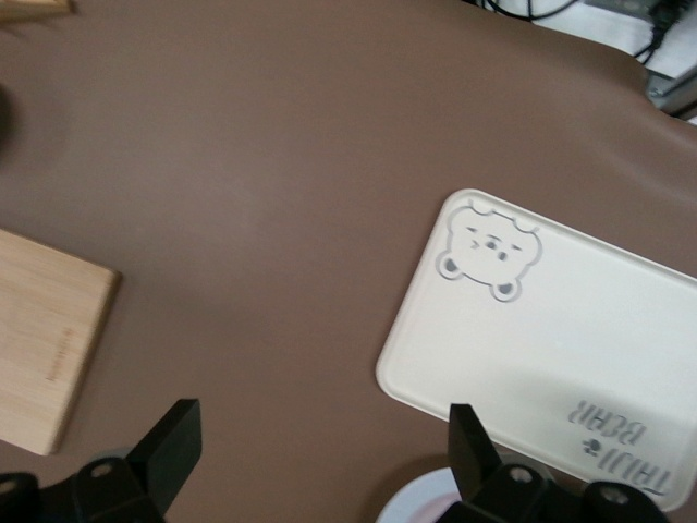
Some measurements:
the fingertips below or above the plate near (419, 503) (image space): above
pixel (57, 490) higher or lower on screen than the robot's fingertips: lower
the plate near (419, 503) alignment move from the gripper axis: right 8.6 cm, then down 23.2 cm
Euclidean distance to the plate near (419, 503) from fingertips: 38.0 cm
